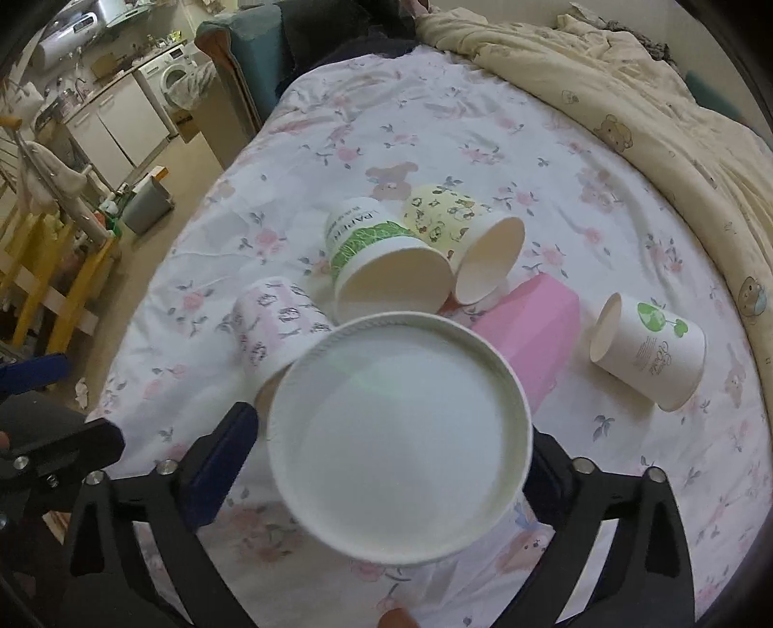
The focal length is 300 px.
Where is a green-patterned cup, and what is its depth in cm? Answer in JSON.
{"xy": [382, 269], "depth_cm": 15.1}
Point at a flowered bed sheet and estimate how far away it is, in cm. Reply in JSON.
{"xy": [374, 127], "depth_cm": 31.7}
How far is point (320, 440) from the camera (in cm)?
7.7
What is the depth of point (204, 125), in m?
0.626
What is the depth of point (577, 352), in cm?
17.7
